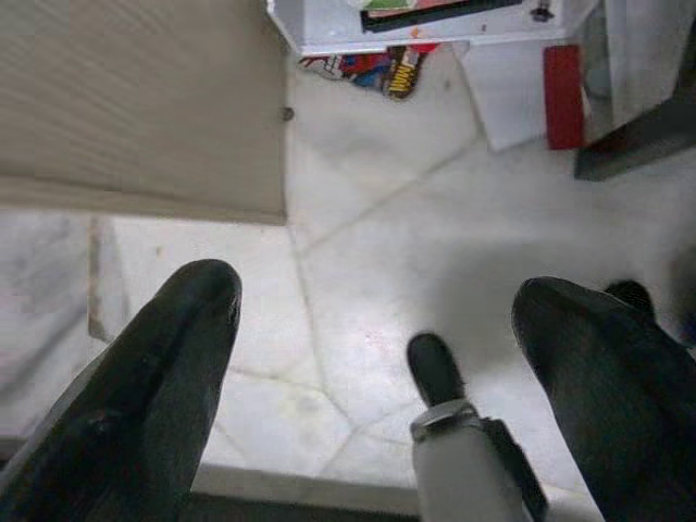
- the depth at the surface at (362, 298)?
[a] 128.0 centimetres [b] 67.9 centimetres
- b
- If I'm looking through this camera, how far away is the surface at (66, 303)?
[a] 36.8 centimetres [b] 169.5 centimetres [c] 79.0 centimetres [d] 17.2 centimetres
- c
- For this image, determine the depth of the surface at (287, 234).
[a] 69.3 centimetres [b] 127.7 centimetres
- a
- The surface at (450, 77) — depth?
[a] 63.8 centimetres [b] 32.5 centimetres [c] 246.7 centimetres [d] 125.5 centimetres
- a
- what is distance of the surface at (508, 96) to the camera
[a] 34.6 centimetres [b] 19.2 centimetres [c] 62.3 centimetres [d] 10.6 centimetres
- c
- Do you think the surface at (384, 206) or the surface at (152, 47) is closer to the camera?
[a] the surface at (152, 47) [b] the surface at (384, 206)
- a
